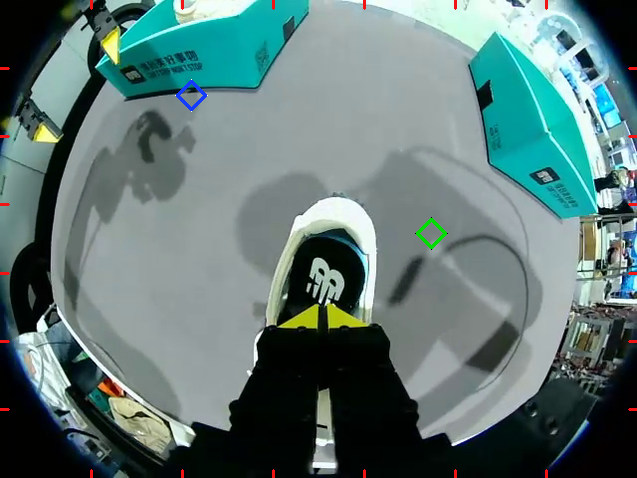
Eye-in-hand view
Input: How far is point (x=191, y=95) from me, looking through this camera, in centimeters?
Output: 25.4 cm
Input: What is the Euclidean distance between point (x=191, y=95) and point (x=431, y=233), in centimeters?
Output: 43.6 cm
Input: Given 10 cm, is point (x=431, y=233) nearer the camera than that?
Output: no
